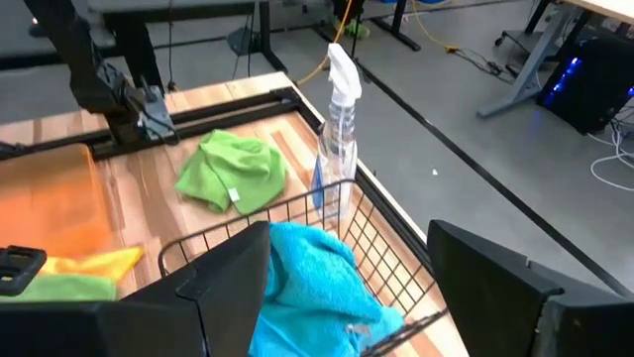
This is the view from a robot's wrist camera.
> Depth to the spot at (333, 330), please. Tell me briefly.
The depth at the spot at (333, 330) is 371 mm.
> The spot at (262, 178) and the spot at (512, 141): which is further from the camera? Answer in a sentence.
In this photo, of the spot at (262, 178) and the spot at (512, 141), the more distant one is the spot at (512, 141).
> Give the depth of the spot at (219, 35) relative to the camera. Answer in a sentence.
The distance from the camera to the spot at (219, 35) is 2890 mm.
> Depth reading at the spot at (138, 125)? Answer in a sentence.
From the lens, the spot at (138, 125) is about 649 mm away.
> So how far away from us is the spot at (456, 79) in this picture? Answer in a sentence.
From where the picture was taken, the spot at (456, 79) is about 2813 mm away.
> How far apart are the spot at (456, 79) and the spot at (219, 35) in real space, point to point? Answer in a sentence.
A string stretched from the spot at (456, 79) to the spot at (219, 35) would measure 2149 mm.
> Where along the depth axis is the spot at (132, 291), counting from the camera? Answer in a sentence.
The spot at (132, 291) appears at a camera distance of 457 mm.
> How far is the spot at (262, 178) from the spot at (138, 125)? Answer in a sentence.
In the real scene, the spot at (262, 178) and the spot at (138, 125) are separated by 286 mm, point to point.
